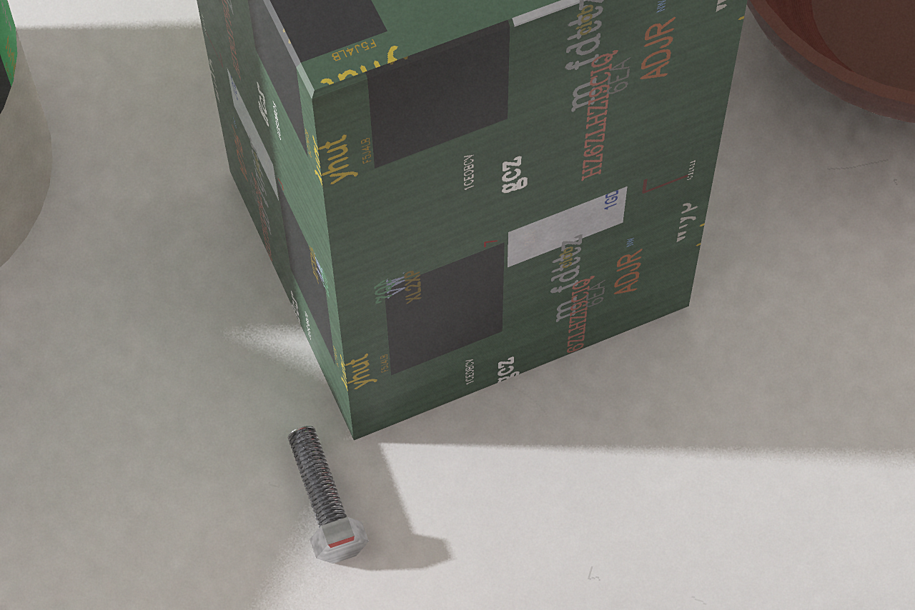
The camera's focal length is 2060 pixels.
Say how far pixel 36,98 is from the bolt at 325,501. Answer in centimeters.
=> 11.0 cm.
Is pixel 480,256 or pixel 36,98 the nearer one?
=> Pixel 480,256.
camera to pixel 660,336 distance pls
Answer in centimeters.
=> 42.8 cm.
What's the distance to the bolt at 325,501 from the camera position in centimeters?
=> 40.3 cm.
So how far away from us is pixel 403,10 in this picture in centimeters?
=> 31.5 cm.
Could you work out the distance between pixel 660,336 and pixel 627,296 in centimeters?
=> 1.8 cm.
